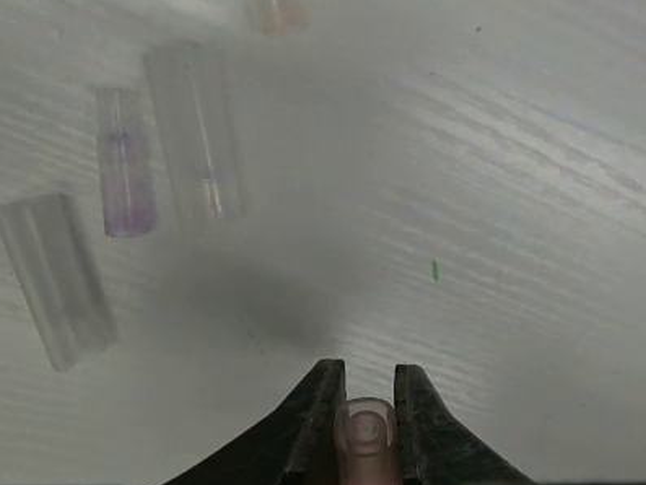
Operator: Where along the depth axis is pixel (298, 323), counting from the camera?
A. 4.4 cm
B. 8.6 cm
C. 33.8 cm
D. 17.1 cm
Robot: D. 17.1 cm
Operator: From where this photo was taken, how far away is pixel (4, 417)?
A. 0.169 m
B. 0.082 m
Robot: A. 0.169 m
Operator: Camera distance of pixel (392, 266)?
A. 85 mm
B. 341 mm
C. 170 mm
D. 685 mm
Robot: C. 170 mm
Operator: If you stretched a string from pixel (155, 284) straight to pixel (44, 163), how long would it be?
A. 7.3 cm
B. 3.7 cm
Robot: B. 3.7 cm
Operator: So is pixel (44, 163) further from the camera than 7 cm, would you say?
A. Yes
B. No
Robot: A. Yes
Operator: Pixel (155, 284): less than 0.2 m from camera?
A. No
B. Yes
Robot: B. Yes
